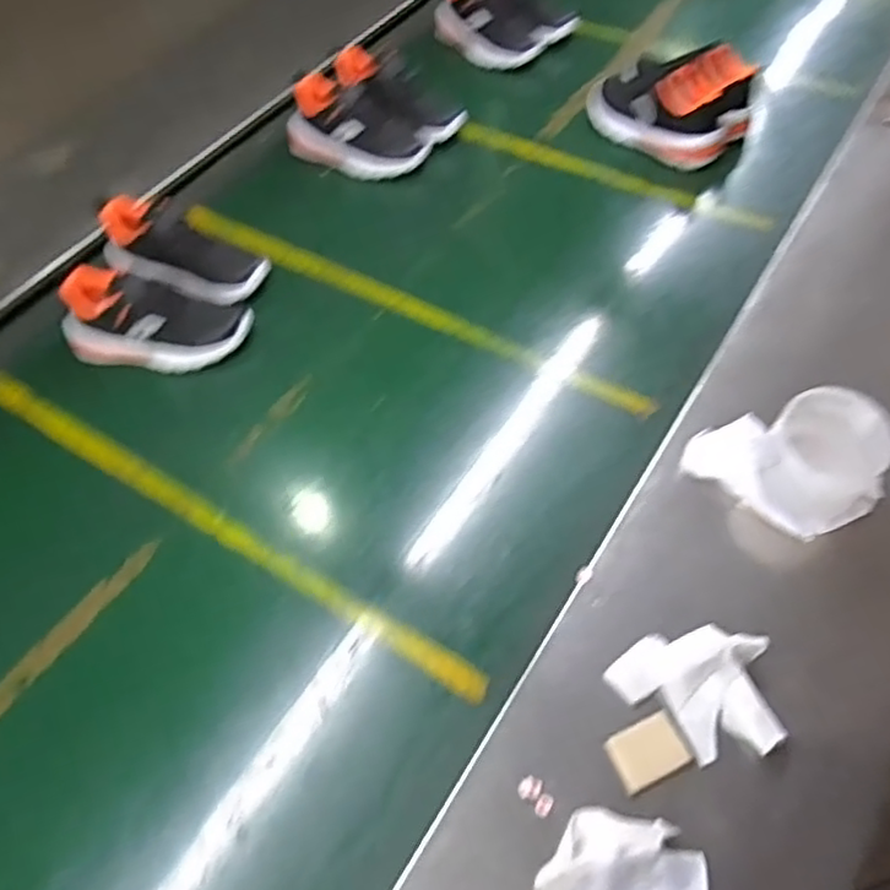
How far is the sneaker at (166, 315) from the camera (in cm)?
83.1
